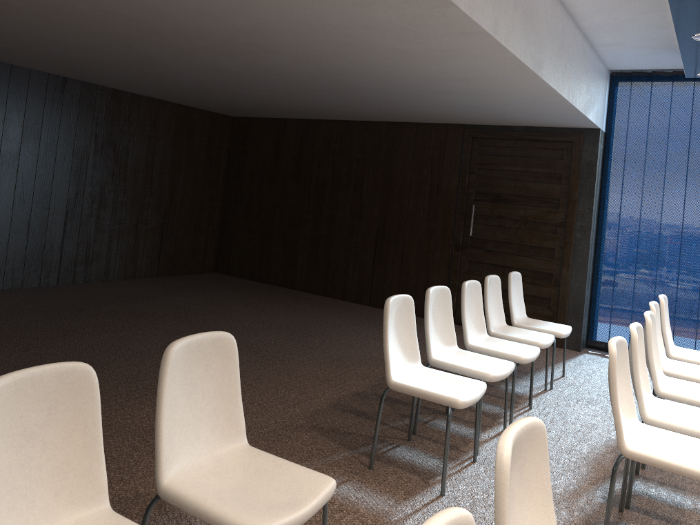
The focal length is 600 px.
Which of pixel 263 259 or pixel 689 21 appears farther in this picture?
pixel 263 259

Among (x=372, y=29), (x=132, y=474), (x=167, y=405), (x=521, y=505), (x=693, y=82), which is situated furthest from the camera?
(x=693, y=82)

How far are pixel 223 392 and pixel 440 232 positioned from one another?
5505 millimetres

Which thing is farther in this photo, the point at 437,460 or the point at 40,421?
the point at 437,460

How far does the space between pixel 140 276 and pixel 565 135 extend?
5.78 meters

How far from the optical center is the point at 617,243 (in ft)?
22.1

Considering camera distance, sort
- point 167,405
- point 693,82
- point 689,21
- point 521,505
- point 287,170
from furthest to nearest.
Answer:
1. point 287,170
2. point 693,82
3. point 689,21
4. point 167,405
5. point 521,505

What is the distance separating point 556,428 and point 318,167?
5.13 m

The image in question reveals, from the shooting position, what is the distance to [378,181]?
7.99 m

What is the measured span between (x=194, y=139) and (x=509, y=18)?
6111 millimetres

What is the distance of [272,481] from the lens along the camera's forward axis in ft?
7.25

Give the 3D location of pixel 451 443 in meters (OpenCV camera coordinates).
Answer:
(0.62, 1.09, 3.93)

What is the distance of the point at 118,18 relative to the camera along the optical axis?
12.6 feet

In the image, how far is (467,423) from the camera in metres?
4.30

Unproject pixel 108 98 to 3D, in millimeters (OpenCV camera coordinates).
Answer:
(-3043, -2043, 7391)

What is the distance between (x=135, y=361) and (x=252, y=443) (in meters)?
1.65

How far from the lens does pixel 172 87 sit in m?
6.78

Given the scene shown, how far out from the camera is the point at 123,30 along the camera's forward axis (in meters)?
4.19

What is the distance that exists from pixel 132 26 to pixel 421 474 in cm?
341

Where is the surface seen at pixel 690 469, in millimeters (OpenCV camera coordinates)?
(1429, 855, 2700)

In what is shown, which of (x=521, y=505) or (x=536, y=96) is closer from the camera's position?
(x=521, y=505)

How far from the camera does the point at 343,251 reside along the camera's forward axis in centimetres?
833

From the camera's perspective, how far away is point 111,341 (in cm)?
529
